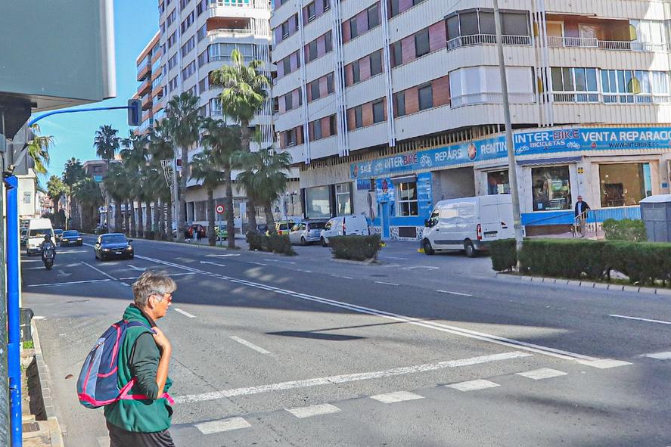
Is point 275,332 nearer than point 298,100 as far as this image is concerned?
Yes

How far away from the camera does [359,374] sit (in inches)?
393

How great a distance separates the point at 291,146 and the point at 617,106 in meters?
26.4

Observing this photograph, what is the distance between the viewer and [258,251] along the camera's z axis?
43.4 metres

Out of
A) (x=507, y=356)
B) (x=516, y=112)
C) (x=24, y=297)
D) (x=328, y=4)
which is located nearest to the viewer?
(x=507, y=356)

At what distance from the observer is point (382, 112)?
4857 cm

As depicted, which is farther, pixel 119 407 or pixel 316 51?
pixel 316 51

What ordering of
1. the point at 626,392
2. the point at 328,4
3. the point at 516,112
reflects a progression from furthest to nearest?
the point at 328,4, the point at 516,112, the point at 626,392

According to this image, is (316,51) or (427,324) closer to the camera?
(427,324)

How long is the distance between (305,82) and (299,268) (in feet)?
109

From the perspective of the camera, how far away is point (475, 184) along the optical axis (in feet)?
137

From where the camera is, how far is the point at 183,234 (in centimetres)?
6927

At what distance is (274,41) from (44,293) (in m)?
47.5

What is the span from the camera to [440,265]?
29221 mm

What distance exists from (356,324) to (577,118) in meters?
32.6

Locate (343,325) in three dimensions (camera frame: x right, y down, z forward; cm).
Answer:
(8, 176, 1408)

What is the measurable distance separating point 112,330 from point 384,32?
45014 mm

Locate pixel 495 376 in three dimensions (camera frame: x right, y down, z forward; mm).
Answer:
(1807, 1756, 9813)

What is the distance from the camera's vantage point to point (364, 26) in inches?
1978

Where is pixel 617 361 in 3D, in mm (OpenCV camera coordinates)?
(3421, 1665, 10638)

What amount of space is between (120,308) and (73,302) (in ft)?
8.92

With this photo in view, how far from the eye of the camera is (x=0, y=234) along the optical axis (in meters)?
2.30

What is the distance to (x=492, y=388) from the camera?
9216mm
